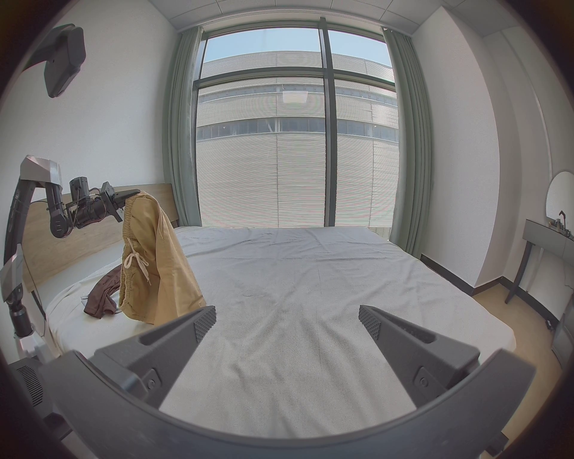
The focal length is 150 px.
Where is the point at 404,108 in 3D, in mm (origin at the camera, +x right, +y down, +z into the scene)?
(1187, -1219, 1068)

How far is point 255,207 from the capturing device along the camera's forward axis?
5.148 ft

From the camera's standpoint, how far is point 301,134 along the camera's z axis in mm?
1402

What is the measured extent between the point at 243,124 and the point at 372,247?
162.4 cm

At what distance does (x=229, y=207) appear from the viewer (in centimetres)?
156.7

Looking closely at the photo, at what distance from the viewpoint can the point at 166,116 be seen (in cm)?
114.1

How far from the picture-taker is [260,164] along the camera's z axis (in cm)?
147.2

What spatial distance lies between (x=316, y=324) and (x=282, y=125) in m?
1.652

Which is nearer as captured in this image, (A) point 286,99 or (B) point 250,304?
(B) point 250,304

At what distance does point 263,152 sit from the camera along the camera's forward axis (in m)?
1.446

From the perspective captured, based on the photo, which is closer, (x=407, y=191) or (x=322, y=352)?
(x=322, y=352)

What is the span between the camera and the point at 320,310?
1.491 ft

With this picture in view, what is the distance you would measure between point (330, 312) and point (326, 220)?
3.890 ft

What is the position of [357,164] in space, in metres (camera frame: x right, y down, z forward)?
(0.695, -0.639, 1.379)

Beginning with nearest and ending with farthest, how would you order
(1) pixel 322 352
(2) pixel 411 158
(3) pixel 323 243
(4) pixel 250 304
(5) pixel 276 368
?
(5) pixel 276 368, (1) pixel 322 352, (4) pixel 250 304, (3) pixel 323 243, (2) pixel 411 158

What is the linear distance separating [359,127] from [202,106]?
171.4cm

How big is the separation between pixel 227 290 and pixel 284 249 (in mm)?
468

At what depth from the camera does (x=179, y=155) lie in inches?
49.36

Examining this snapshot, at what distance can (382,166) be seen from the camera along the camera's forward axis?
4.465 feet

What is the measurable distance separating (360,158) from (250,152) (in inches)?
43.07

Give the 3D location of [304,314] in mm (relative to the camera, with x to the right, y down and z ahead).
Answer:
(57, 263, 445)

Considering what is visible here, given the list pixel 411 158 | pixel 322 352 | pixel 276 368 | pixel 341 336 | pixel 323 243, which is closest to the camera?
pixel 276 368

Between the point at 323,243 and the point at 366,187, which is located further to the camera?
the point at 366,187
